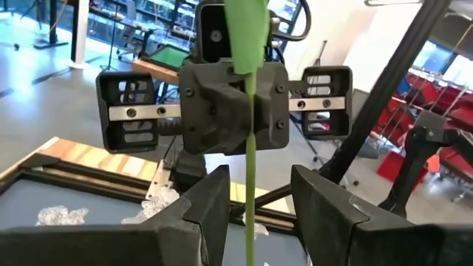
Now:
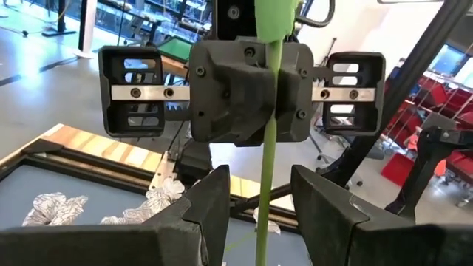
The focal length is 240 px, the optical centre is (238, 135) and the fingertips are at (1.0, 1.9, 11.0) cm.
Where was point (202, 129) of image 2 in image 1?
[192, 143]
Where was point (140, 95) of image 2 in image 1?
[135, 115]
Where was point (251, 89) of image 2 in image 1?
[233, 109]
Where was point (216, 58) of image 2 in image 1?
[201, 80]
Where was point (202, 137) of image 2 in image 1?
[193, 150]
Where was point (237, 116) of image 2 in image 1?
[224, 129]
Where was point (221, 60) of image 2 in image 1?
[206, 83]
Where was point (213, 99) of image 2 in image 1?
[202, 115]
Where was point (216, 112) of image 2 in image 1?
[205, 127]
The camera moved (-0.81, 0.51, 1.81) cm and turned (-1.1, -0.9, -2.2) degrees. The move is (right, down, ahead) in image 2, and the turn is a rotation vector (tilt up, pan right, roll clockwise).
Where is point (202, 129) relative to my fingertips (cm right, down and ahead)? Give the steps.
Same point in image 1: (192, 143)
Lens distortion: small
Corrected for the turn = (192, 143) rotated by (1.1, 0.9, 2.2) degrees = (196, 137)
Parallax in y = 137 − 129 = 8 px, too small to triangulate
Depth by eye ≈ 15.7 cm
Right of the camera = (x − centre x) × depth / focal length = (202 − 238) × 15.7 / 240 = -2.4 cm
Down from the camera = (y − centre y) × depth / focal length = (129 − 135) × 15.7 / 240 = -0.4 cm
From the fingertips = (right, down, depth) − fingertips = (-2.4, -0.4, 15.7) − (1.0, 1.9, 11.0) = (-3.4, -2.3, 4.7) cm
If I closed now, would that point be between the fingertips? no
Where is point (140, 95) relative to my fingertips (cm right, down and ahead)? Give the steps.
Same point in image 1: (135, 115)
Lens distortion: small
Corrected for the turn = (135, 115) rotated by (1.1, 0.9, 2.2) degrees = (140, 107)
Parallax in y = 107 − 95 = 12 px
Pixels from centre = 107 − 135 = -28 px
Depth = (focal length × move down − pixels from centre × move ahead) / parallax = (240 × 0.51 − (-28) × 1.81) / 12 = (122.4 − (-50.68)) / 12 = 173.08 / 12 = 14.4 cm
Right of the camera = (x − centre x) × depth / focal length = (140 − 238) × 14.4 / 240 = -5.9 cm
Down from the camera = (y − centre y) × depth / focal length = (95 − 135) × 14.4 / 240 = -2.4 cm
From the fingertips = (right, down, depth) − fingertips = (-5.9, -2.4, 14.4) − (1.0, 1.9, 11.0) = (-6.9, -4.3, 3.4) cm
If I closed now, would that point be between the fingertips? no
